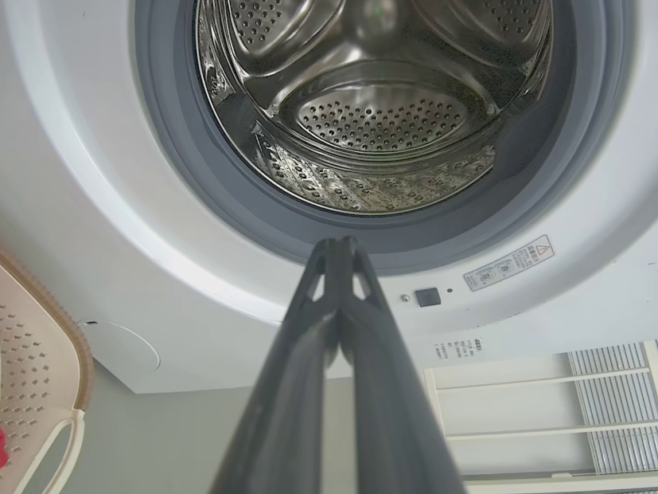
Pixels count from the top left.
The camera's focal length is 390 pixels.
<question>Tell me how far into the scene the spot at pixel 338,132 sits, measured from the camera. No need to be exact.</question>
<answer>Around 28 in.</answer>
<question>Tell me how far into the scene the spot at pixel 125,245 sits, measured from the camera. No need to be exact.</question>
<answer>Around 15 in.</answer>
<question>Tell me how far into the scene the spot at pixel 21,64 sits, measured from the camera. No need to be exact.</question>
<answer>Around 11 in.</answer>
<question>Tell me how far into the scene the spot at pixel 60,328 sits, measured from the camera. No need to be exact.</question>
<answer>Around 15 in.</answer>
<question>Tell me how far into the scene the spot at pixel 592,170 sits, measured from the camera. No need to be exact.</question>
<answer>Around 11 in.</answer>
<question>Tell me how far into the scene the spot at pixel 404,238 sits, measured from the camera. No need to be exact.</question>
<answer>Around 15 in.</answer>
